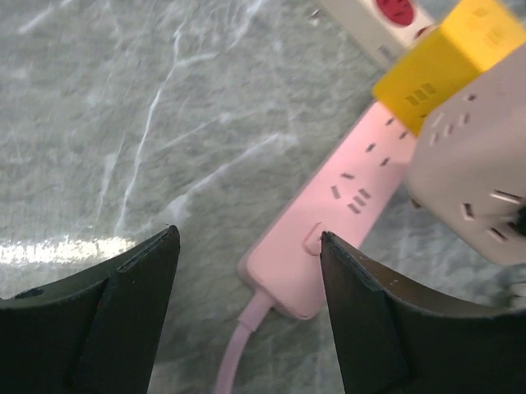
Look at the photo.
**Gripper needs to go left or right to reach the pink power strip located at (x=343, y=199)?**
Right.

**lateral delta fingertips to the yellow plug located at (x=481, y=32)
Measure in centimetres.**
12.2 centimeters right.

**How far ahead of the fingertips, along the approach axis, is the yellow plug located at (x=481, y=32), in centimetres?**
9.7 centimeters.

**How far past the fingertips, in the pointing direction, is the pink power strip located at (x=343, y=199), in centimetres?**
3.4 centimeters.

